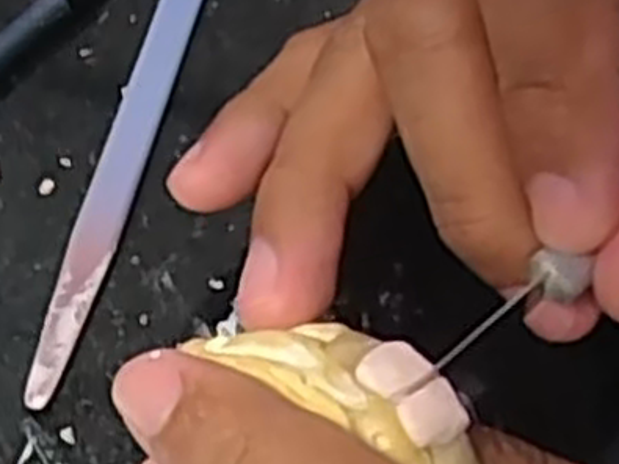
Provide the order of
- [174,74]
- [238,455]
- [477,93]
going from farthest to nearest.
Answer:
[174,74], [477,93], [238,455]

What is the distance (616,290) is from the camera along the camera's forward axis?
15.6 cm

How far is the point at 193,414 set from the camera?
138 mm

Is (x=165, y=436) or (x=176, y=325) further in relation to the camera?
(x=176, y=325)

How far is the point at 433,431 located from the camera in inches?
5.83

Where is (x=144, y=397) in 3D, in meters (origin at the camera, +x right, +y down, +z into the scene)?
(-0.021, 0.021, 0.144)

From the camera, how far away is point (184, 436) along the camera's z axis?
13.8cm

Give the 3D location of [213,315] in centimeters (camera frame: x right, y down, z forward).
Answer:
(-1.9, 1.6, 21.7)

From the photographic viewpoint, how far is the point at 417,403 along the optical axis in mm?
150

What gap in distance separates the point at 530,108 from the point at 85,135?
0.360ft

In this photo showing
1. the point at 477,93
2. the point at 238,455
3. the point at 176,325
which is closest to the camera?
the point at 238,455

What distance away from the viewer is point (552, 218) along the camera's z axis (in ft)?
0.514

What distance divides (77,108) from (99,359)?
58 mm

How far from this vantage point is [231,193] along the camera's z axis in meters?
0.178

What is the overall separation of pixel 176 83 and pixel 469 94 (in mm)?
97

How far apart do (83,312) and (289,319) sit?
2.52 inches

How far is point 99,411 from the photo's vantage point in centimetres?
20.4

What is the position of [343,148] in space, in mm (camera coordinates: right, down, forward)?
(5, -13, 170)

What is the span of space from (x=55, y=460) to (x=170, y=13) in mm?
105

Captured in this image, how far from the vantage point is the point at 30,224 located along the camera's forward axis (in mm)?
220

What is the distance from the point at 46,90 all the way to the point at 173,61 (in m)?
0.029

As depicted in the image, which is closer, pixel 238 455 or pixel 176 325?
pixel 238 455

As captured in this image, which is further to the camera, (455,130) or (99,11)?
(99,11)
